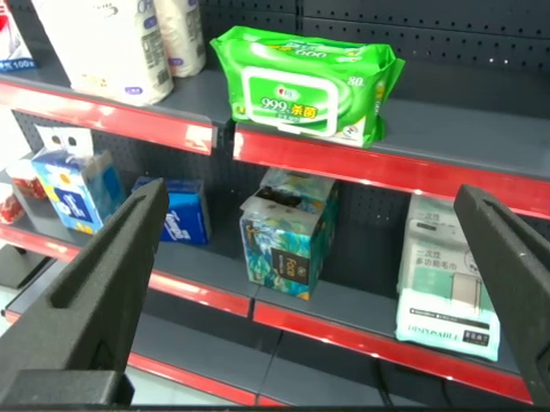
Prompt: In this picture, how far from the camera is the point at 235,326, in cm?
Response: 118.5 cm.

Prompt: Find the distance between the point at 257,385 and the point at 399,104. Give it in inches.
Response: approx 34.1 in

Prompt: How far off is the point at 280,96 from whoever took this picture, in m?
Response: About 0.460 m from the camera.

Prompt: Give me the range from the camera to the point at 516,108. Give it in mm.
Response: The camera is 516 mm from the point at 516,108.

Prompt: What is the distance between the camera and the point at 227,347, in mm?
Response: Looks like 1136 mm.

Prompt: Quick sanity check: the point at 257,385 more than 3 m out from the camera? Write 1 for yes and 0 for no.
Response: 0

